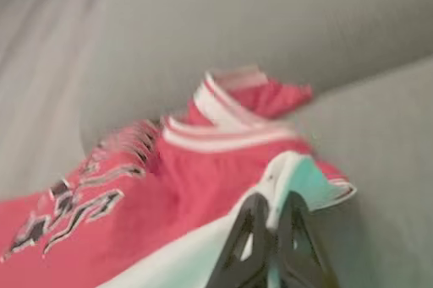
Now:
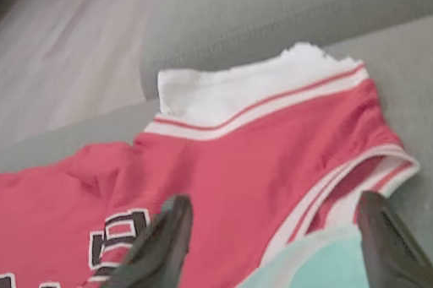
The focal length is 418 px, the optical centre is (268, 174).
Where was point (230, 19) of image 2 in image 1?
[171, 83]
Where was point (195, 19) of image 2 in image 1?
[135, 83]
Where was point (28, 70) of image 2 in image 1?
out of view
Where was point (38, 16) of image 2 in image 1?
out of view
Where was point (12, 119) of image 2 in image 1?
out of view
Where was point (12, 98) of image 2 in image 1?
out of view
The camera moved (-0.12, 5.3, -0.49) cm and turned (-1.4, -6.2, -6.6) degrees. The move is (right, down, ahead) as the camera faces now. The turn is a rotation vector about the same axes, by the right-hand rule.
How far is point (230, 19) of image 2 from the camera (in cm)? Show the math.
Same point in image 1: (171, 83)
Lens distortion: small
Corrected for the turn = (171, 83) rotated by (1.4, 6.2, 6.6) degrees = (229, 66)
Parallax in y = 66 − 19 = 47 px
Pixels from centre = 66 − 174 = -108 px
Depth = (focal length × move down − pixels from centre × move ahead) ÷ parallax = (418 × 5.3 − (-108) × (-0.49)) ÷ 47 = (2215.4 − 52.92) ÷ 47 = 2162.48 ÷ 47 = 46.0 cm
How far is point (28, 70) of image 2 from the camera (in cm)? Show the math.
Same point in image 1: out of view, so can't triangulate
Depth by eye ≈ 169.8 cm
